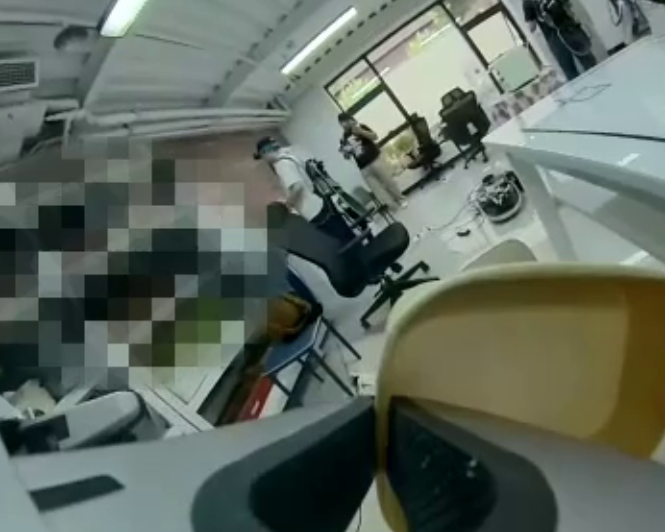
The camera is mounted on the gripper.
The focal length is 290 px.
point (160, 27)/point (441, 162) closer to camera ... point (160, 27)
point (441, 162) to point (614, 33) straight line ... 3.9 meters
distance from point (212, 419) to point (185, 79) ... 3.4 meters
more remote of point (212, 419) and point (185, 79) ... point (185, 79)
